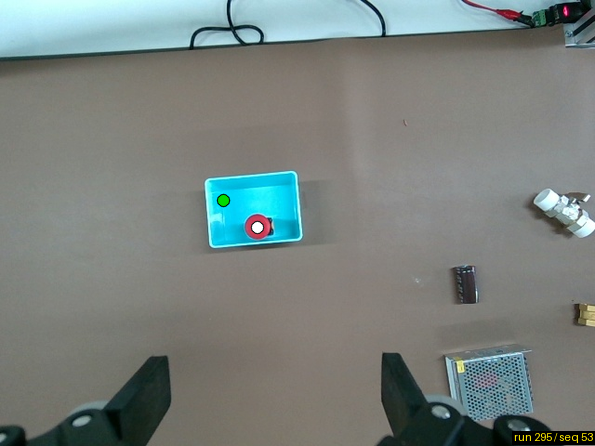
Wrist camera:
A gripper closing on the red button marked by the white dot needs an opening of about 42 mm.
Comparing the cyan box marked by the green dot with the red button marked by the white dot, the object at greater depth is the cyan box.
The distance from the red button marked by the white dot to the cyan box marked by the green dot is 119 mm.
